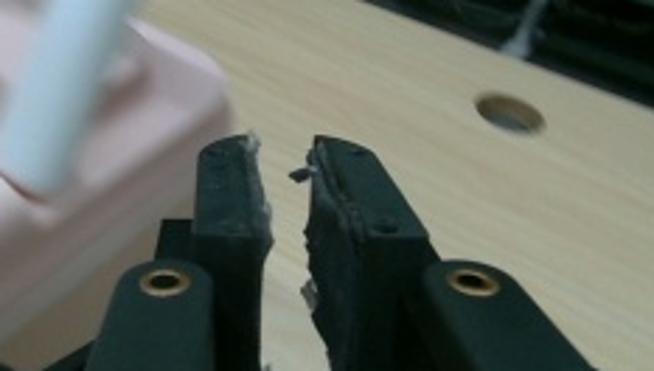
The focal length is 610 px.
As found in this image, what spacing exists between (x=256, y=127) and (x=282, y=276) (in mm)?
123

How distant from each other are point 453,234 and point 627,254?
99 millimetres

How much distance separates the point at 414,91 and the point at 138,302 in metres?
0.42

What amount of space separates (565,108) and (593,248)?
0.483 ft

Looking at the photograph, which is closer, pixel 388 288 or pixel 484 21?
pixel 388 288

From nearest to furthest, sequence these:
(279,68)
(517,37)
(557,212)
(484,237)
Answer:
(484,237) < (557,212) < (279,68) < (517,37)

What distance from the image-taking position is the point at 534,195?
1.321ft

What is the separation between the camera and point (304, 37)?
501mm

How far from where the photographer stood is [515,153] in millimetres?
433

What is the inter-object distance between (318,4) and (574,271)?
317mm

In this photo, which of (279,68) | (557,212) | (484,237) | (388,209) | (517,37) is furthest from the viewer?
(517,37)

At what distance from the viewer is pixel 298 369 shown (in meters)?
0.28

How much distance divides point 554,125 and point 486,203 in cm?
11.7

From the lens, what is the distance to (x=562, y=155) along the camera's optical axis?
0.44m

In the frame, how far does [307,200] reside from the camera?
36.0cm

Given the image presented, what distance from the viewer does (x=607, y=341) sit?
32.8 cm

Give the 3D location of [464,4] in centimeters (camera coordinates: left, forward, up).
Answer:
(-43.2, 201.1, 58.1)

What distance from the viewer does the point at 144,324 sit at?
62 millimetres

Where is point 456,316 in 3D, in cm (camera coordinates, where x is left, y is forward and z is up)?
(-1.3, 6.8, -1.4)

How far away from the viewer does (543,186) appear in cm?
41.1

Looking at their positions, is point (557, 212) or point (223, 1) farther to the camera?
point (223, 1)

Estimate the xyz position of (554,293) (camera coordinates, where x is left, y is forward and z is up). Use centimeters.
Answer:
(-11.6, 34.5, -5.5)

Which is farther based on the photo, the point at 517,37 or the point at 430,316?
the point at 517,37
